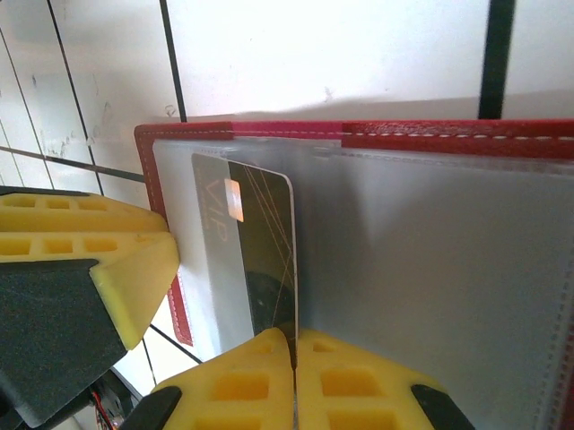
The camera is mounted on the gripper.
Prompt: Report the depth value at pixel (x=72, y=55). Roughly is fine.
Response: 174 millimetres

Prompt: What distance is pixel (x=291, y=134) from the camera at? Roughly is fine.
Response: 92 millimetres

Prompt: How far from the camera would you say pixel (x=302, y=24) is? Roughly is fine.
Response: 83 millimetres

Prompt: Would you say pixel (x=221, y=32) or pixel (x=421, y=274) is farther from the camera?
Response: pixel (x=221, y=32)

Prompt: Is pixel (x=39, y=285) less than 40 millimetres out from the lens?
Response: nope

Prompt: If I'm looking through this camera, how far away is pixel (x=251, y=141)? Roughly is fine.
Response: 101 millimetres

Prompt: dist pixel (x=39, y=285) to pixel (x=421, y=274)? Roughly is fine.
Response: 99 millimetres

